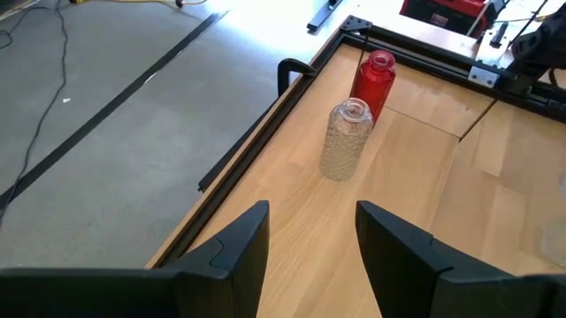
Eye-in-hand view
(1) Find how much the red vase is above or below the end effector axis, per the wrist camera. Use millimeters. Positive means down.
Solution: -26
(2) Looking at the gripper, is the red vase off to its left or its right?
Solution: right
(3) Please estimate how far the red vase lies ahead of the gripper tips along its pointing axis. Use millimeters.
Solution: 307
